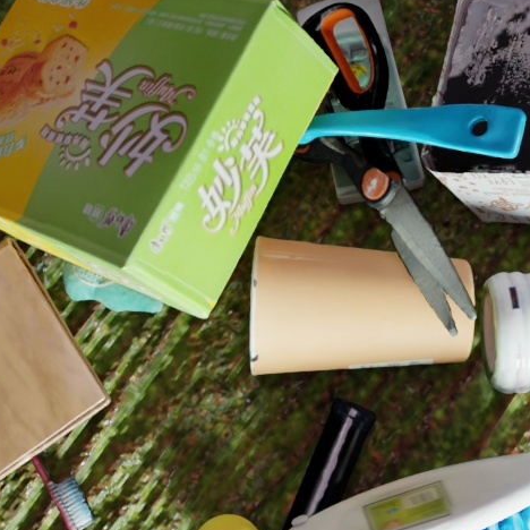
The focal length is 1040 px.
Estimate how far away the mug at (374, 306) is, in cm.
59.1
